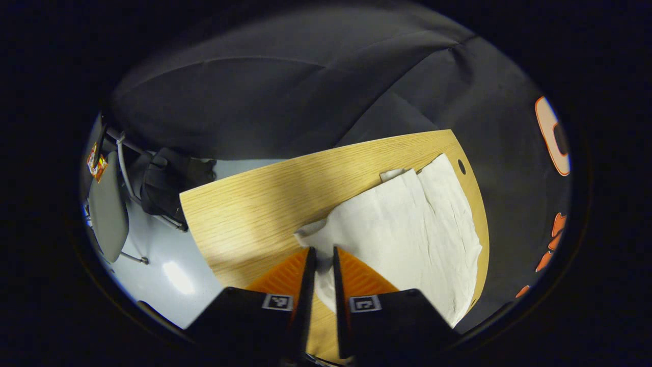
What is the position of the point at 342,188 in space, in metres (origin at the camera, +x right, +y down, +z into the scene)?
(0.017, 0.001, 0.163)

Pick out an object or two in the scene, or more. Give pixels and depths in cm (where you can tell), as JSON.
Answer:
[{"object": "wooden table", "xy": [254, 213], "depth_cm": 12.6}, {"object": "trousers", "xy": [408, 230], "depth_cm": 17.9}, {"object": "small label", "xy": [96, 162]}, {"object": "grey chair", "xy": [108, 209]}]

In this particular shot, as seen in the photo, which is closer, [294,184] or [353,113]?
[294,184]

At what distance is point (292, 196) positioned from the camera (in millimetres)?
142

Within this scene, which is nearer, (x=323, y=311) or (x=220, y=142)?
(x=323, y=311)

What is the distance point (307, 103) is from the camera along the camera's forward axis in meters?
0.433

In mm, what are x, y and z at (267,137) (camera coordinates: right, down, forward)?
(-232, -228, 594)

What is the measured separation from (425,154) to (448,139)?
0.201 metres

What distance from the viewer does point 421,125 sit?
491 millimetres

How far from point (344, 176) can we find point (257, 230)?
103 mm

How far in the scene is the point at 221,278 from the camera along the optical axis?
98mm

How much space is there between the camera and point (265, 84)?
0.319 meters

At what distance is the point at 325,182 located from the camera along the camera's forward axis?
15.7 cm

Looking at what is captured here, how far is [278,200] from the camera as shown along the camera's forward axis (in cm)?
13.6

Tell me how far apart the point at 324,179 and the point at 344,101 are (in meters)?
0.424

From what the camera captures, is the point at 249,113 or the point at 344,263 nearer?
the point at 344,263

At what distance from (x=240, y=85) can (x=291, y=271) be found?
0.454 m

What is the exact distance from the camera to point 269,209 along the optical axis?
0.431 ft
